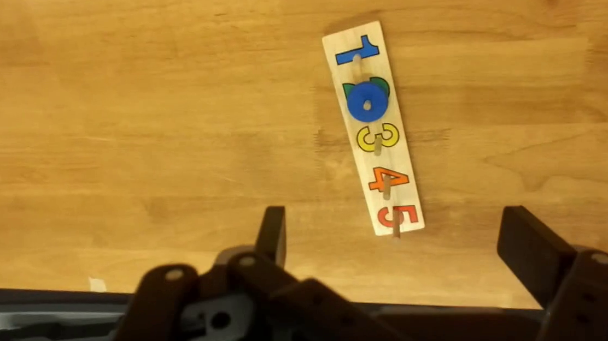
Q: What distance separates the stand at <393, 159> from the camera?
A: About 40.2 centimetres
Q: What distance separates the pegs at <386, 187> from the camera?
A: About 41.2 centimetres
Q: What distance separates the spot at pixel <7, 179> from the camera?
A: About 52.0 centimetres
